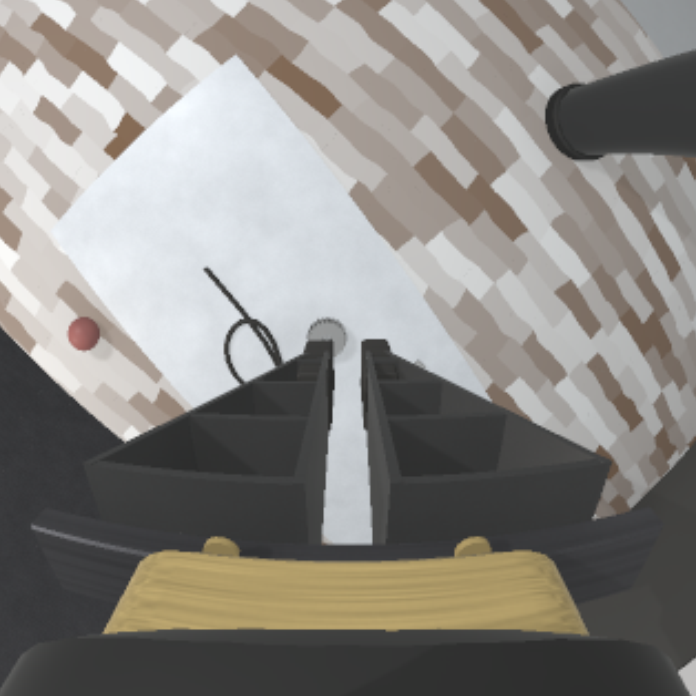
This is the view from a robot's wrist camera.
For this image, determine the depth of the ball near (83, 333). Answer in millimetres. 411 millimetres, roughly.
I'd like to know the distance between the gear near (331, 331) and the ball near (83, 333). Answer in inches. ~11.0 inches
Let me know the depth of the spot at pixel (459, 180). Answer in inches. Around 16.3 inches.
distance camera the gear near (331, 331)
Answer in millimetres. Depth: 444 millimetres.
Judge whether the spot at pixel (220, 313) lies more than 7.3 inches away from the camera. Yes.
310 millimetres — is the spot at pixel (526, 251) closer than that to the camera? No.
